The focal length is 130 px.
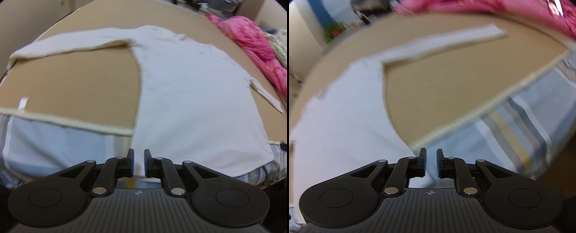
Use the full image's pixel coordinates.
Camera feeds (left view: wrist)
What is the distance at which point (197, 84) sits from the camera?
0.27 meters

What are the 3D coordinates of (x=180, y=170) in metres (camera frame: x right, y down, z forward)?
(0.029, 0.038, 0.091)

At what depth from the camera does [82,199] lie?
0.166ft

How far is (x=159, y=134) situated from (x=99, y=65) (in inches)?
7.24

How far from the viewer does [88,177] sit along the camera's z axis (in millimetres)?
76

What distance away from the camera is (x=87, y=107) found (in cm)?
20.3

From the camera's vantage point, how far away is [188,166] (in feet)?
0.29

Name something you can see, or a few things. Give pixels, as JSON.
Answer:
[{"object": "tan board", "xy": [75, 80]}]

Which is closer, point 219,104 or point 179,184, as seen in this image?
point 179,184

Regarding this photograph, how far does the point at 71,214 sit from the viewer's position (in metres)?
0.04

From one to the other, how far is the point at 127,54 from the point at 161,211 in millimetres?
305

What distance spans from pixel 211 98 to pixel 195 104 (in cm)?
5.5

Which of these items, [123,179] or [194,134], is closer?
[123,179]

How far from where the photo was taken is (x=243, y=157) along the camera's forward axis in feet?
0.64

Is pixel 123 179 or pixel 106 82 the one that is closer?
pixel 123 179

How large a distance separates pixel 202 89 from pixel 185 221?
0.28 metres

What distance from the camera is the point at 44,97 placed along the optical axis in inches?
7.60

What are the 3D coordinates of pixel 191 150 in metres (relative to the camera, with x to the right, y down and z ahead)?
(0.077, 0.049, 0.192)
